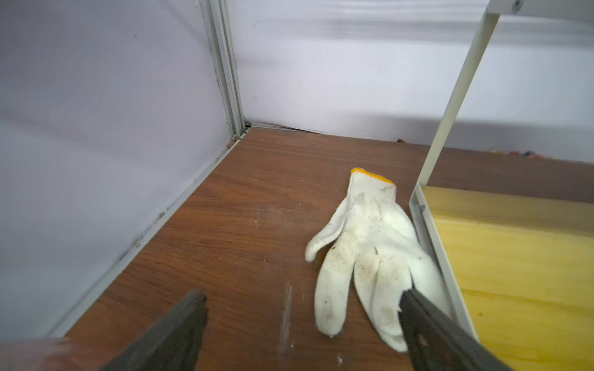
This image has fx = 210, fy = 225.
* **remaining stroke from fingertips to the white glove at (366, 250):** 9.7 cm
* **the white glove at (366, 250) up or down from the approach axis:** down
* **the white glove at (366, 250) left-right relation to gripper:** right
